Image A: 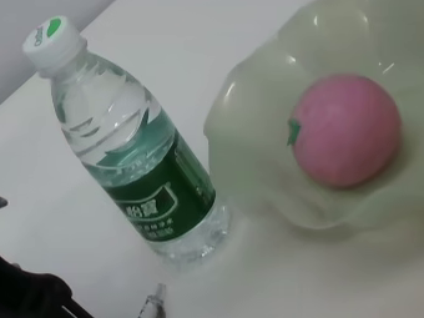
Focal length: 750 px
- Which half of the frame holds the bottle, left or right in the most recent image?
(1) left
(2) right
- 1
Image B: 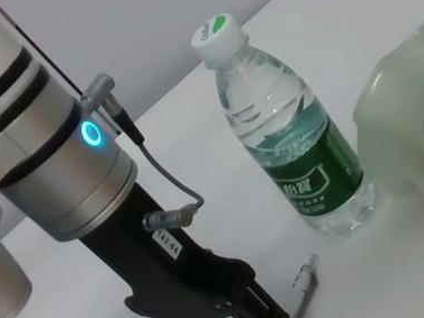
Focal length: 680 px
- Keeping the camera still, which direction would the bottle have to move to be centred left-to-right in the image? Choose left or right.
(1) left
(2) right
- 1
